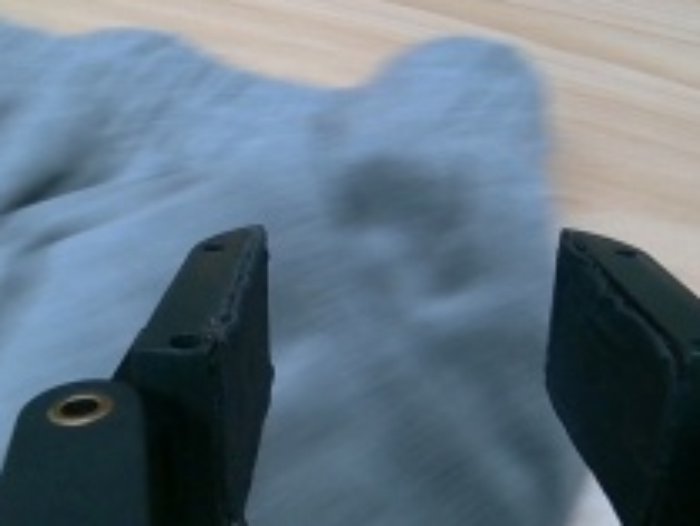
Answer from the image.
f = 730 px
What depth does the camera see the spot at (537, 464) at? about 0.150 m
At what distance from the camera does the spot at (406, 226) appear? about 0.183 m
closer one? the spot at (698, 299) / the spot at (504, 45) the spot at (698, 299)
depth from camera for the spot at (554, 122) about 0.205 m
